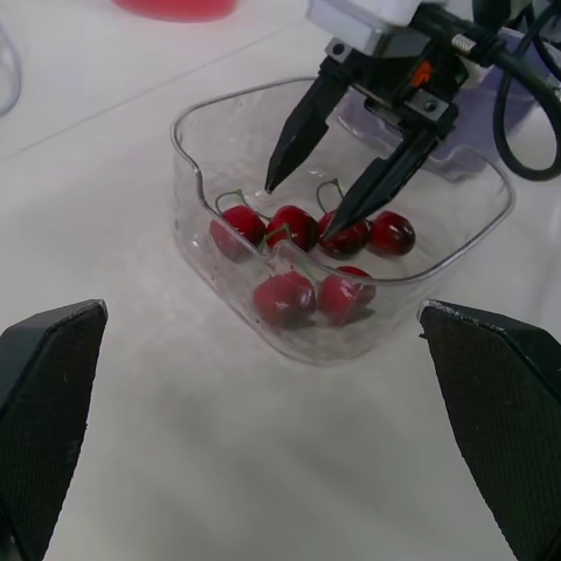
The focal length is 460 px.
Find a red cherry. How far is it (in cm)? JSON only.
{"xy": [393, 234], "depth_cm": 28.3}
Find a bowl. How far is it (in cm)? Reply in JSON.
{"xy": [323, 314], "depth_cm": 23.1}
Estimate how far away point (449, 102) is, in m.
0.217
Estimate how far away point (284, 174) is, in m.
0.282
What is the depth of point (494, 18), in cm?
19.5
